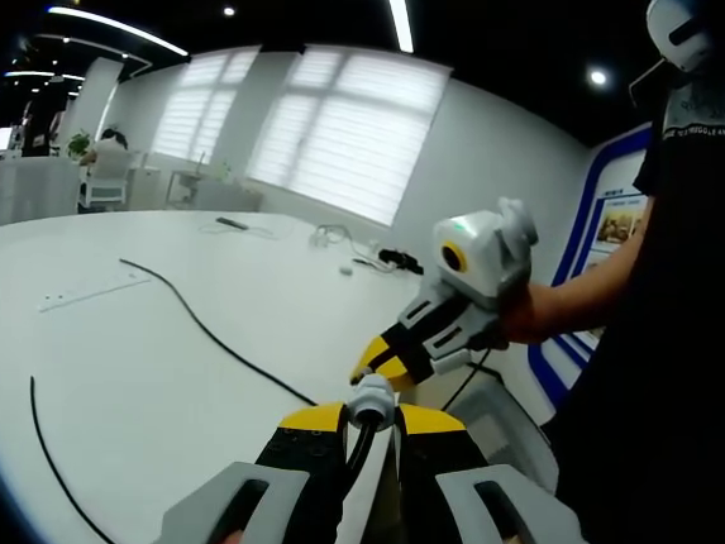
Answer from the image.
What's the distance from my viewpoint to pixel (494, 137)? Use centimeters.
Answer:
About 203.4 cm.
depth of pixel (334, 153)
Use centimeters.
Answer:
About 247.2 cm.
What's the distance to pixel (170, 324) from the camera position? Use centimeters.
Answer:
About 37.5 cm.
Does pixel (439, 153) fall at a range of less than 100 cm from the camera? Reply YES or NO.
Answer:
NO.
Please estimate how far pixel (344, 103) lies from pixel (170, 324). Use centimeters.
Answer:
About 271.9 cm.
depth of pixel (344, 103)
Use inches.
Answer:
About 93.4 in.
